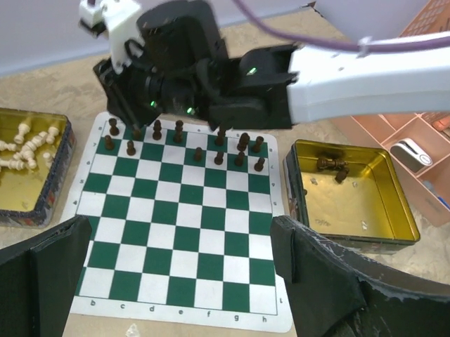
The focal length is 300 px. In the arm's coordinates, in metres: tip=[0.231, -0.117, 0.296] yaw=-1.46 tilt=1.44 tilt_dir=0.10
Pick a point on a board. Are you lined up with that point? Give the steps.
Board: pixel (179, 210)
Spot straight below the gripper: (167, 319)
Gap right in the image: about 0.010 m
Gap up in the image: about 0.152 m
Image right, in the arm's axes = (cos(yaw), sin(yaw)) = (cos(-1.46), sin(-1.46)) = (0.111, -0.994)
Image up, in the arm's axes = (-sin(yaw), cos(yaw)) = (0.994, 0.111)
Move = gap right * image right + gap up * image up = 0.010 * (0.111, -0.994) + 0.152 * (0.994, 0.111) = (0.152, 0.007) m
Target = tip + move = (0.231, -0.117) + (0.152, 0.007) = (0.383, -0.110) m
Distance to move = sqrt(0.152^2 + 0.007^2) = 0.152 m
Lined up (within 0.02 m)? 0.152 >= 0.02, so no
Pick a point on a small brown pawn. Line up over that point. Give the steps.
Small brown pawn: pixel (258, 166)
Spot straight below the gripper: (167, 319)
Gap right in the image: about 0.141 m
Gap up in the image: about 0.240 m
Image right, in the arm's axes = (cos(yaw), sin(yaw)) = (cos(-1.46), sin(-1.46)) = (0.111, -0.994)
Image up, in the arm's axes = (-sin(yaw), cos(yaw)) = (0.994, 0.111)
Move = gap right * image right + gap up * image up = 0.141 * (0.111, -0.994) + 0.240 * (0.994, 0.111) = (0.254, -0.114) m
Target = tip + move = (0.231, -0.117) + (0.254, -0.114) = (0.485, -0.231) m
Distance to move = sqrt(0.254^2 + (-0.114)^2) = 0.278 m
Lined up already (within 0.02 m)? 0.278 >= 0.02, so no
